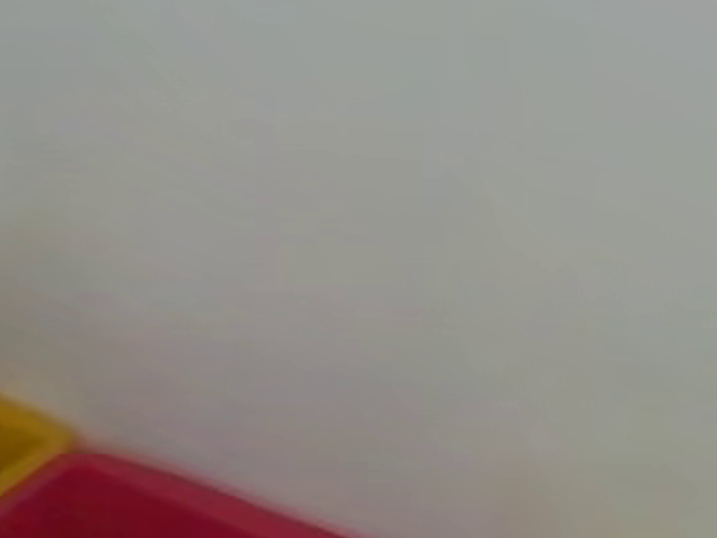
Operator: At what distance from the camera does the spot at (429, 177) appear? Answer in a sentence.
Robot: From the lens, the spot at (429, 177) is about 30.6 centimeters away.
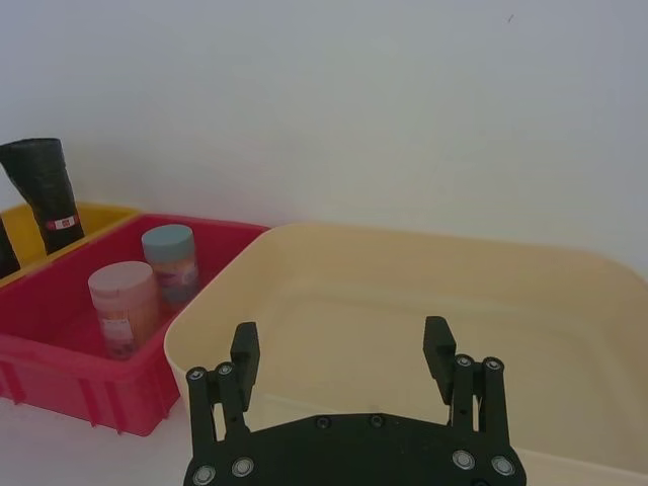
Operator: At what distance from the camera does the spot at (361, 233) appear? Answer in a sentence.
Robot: From the lens, the spot at (361, 233) is about 41.4 centimeters away.
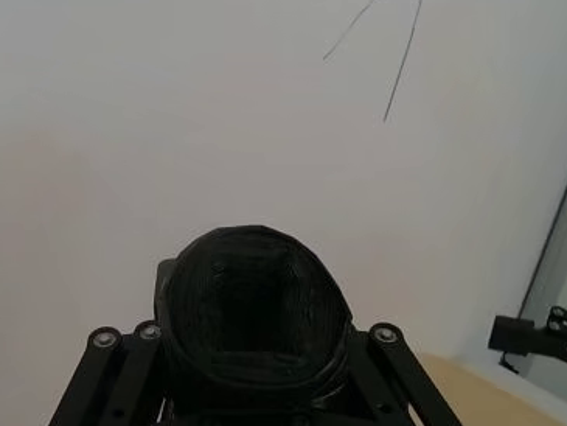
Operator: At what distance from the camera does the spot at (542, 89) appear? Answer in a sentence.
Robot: From the lens, the spot at (542, 89) is about 55.4 centimeters away.
